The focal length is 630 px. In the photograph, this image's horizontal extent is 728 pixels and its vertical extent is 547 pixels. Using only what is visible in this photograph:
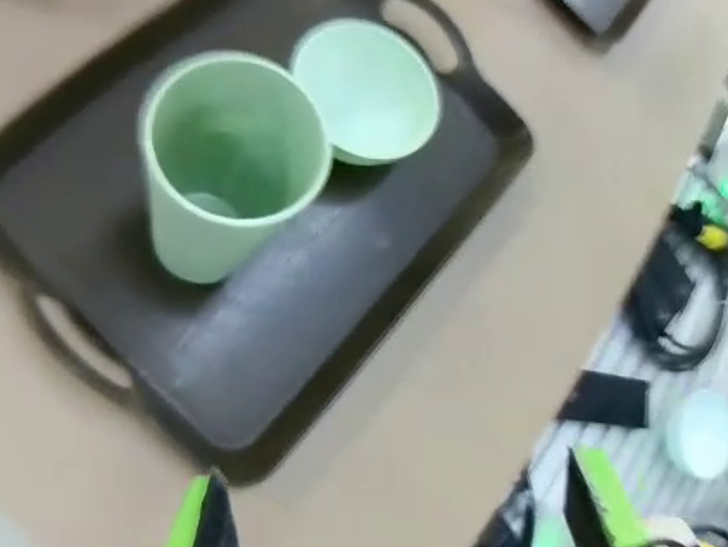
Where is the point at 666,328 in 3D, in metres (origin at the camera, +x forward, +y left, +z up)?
(0.744, -0.391, -0.074)

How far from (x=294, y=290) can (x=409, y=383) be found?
110 millimetres

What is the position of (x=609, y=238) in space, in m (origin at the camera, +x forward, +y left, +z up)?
(0.566, -0.234, 0.032)

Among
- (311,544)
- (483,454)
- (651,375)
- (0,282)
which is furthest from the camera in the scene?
(651,375)

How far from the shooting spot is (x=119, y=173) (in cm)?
41.2

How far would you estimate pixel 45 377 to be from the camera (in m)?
0.366

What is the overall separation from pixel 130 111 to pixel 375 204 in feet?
0.650

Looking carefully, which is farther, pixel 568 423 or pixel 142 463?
pixel 568 423

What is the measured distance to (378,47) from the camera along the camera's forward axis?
1.506 ft

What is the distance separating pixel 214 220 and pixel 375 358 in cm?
21.9

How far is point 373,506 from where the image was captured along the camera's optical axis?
1.397ft

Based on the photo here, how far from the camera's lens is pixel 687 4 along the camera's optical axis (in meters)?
0.744

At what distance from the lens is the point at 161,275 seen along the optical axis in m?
0.407

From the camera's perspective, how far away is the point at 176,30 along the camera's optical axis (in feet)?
1.463

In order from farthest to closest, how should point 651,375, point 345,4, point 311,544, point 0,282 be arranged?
point 651,375 → point 345,4 → point 311,544 → point 0,282

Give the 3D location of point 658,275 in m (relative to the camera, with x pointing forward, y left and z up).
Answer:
(0.758, -0.384, -0.004)

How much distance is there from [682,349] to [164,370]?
662mm

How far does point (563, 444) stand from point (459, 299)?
0.280m

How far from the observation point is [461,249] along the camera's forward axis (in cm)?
50.2

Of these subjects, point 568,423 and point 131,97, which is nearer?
point 131,97

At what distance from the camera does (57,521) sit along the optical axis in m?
0.347

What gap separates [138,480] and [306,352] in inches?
5.68

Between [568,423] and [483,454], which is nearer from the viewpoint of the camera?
[483,454]
